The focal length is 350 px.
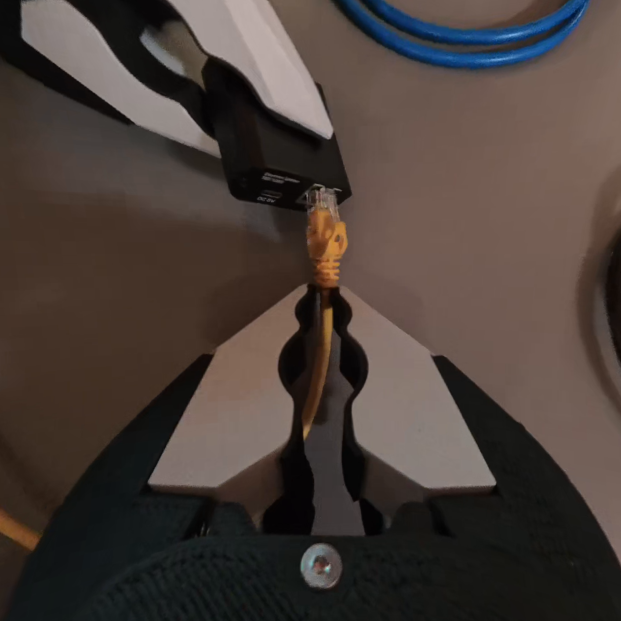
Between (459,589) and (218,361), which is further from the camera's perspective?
(218,361)

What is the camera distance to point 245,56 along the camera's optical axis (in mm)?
116

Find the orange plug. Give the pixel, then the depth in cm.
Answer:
[325,236], 13.9 cm

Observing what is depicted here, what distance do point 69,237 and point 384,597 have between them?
17.6cm

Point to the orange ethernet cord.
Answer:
[316, 373]

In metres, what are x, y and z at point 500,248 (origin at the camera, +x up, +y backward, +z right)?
(0.029, -0.164, 0.090)

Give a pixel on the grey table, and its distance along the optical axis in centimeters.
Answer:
(474, 181), 17.0 centimeters

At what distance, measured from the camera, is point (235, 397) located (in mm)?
83

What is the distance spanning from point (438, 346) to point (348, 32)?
0.16 meters

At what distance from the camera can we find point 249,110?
0.415ft

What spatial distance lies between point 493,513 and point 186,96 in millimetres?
158

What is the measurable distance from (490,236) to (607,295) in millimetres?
57

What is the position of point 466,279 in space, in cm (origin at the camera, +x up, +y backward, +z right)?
(1.4, -16.1, 7.2)

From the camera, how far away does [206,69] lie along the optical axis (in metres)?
0.14

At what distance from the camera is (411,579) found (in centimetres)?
4.7

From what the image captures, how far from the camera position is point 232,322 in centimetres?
15.5

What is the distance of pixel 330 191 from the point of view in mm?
139

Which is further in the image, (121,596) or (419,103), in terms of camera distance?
(419,103)

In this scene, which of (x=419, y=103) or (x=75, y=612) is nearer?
(x=75, y=612)

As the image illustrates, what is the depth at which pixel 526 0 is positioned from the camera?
18.9cm
